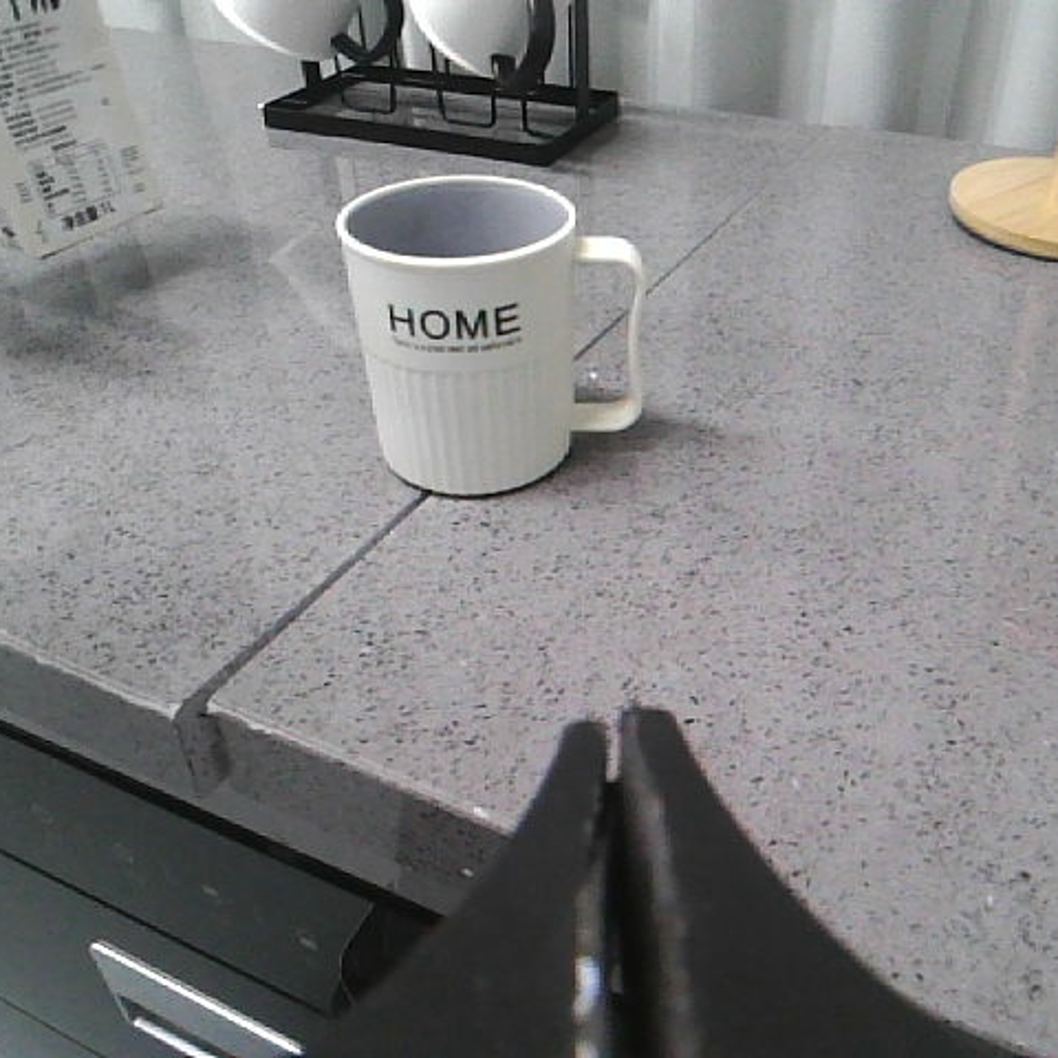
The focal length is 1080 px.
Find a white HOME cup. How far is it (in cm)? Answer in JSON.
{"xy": [459, 263], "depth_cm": 34.3}
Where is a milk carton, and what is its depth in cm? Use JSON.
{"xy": [29, 133], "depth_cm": 51.0}
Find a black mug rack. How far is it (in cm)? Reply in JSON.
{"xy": [508, 115], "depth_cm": 76.2}
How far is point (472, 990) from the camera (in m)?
0.067
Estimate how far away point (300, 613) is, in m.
0.354
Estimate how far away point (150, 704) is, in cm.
32.3
